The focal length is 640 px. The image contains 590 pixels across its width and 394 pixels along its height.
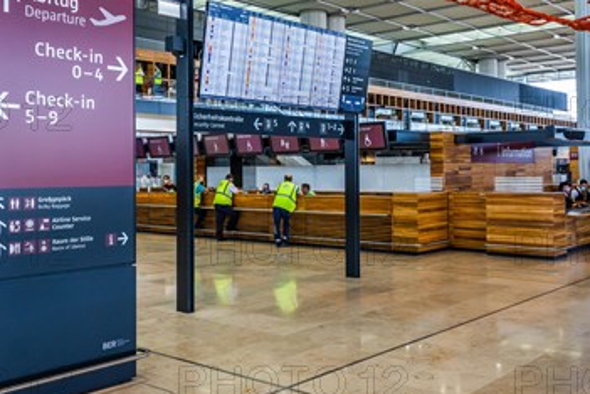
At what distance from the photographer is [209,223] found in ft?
51.0

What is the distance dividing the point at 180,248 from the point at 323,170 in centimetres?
965

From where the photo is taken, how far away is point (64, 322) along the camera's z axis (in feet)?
14.1

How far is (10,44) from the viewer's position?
13.2 feet

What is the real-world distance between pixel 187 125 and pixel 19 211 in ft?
9.73

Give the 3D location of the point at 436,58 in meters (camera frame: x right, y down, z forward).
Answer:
(8.87, -8.71, 39.28)

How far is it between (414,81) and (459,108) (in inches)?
117

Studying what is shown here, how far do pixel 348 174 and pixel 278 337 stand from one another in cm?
357

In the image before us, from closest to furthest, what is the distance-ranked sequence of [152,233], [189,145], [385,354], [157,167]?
[385,354]
[189,145]
[152,233]
[157,167]

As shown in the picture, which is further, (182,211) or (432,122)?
(432,122)

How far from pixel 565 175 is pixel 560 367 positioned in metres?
18.7

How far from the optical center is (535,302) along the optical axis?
23.0 feet

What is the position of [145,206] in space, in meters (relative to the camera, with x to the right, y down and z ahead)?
(-3.89, 0.22, 17.17)

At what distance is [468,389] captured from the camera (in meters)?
4.24

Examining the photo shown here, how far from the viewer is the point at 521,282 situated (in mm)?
8299

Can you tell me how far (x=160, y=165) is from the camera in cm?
2480

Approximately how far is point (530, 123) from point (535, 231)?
2701cm

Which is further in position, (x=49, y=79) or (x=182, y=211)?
(x=182, y=211)

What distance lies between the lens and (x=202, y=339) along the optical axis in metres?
5.81

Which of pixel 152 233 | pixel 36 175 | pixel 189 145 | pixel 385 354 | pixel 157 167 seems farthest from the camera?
pixel 157 167

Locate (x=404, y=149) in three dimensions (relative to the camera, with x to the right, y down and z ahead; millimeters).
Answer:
(2396, -1051, 13837)

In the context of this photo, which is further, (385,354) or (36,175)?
(385,354)

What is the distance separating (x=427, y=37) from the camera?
34.0 m
